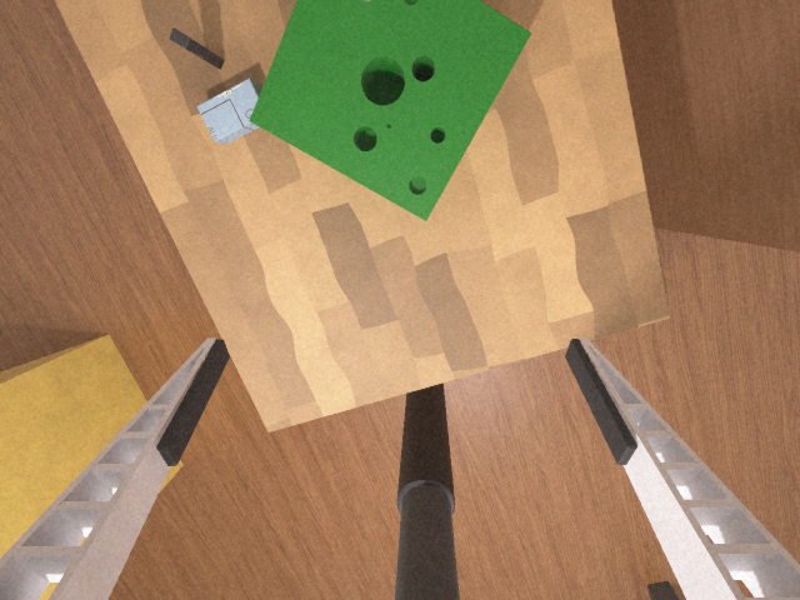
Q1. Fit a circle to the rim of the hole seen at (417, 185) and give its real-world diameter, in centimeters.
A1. 2

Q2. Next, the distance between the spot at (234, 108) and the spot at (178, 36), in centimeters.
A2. 8

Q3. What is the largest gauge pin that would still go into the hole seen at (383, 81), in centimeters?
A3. 4

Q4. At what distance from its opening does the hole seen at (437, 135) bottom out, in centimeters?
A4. 2

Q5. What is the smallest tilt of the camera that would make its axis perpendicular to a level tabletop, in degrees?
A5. 16

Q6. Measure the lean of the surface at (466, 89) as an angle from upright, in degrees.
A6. 90

